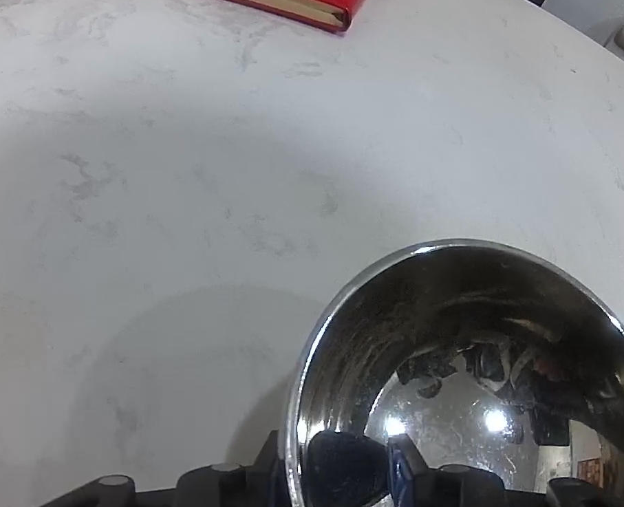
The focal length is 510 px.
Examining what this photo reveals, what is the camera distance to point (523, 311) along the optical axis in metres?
0.162

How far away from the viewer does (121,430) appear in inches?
6.08

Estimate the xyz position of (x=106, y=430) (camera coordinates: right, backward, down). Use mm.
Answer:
(-69, -153, 56)

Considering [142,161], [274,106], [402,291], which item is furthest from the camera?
[274,106]

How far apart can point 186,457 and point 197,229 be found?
90 millimetres

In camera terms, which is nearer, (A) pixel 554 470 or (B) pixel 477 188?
(A) pixel 554 470

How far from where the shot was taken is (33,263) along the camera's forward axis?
0.179 metres

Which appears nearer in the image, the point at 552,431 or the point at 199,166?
the point at 552,431

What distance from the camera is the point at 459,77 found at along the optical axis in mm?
317

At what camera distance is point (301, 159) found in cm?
23.9

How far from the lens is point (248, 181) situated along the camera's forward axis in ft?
0.735

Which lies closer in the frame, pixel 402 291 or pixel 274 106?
pixel 402 291

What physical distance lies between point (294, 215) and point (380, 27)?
0.186m

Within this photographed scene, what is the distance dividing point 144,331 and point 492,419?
5.02 inches

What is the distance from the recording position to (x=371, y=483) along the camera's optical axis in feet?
0.430

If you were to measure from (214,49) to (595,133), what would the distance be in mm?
269

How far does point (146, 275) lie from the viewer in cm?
18.8

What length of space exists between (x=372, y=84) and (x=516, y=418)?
0.660 feet

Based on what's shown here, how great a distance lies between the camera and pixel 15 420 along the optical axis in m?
0.147

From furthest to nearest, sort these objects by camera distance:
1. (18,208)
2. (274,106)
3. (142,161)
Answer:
(274,106), (142,161), (18,208)

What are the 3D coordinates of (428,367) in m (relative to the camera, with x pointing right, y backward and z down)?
(0.039, -0.168, 0.038)

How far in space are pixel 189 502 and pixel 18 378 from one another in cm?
10.9

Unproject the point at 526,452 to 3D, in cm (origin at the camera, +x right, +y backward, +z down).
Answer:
(7.6, -16.1, 6.9)
